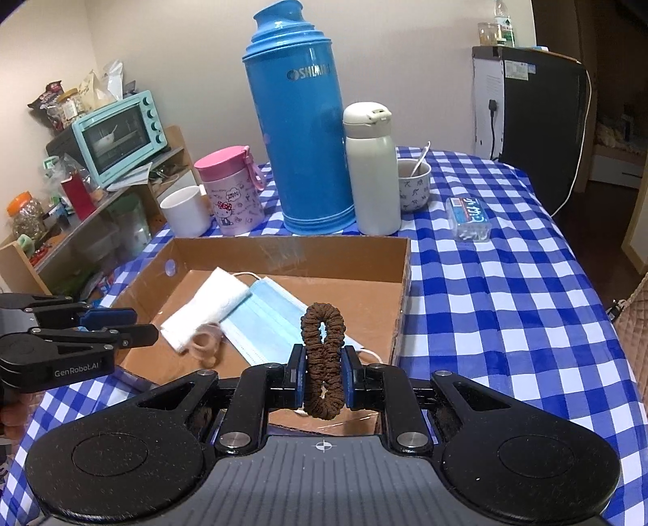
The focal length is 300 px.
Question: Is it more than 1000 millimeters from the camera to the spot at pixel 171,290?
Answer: No.

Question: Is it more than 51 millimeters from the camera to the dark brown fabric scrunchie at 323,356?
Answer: Yes.

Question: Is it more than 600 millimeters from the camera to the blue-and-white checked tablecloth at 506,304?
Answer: No.

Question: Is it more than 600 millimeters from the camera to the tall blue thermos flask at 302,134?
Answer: No.

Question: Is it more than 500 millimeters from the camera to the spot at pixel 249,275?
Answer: No.

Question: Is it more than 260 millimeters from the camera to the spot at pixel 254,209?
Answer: Yes.

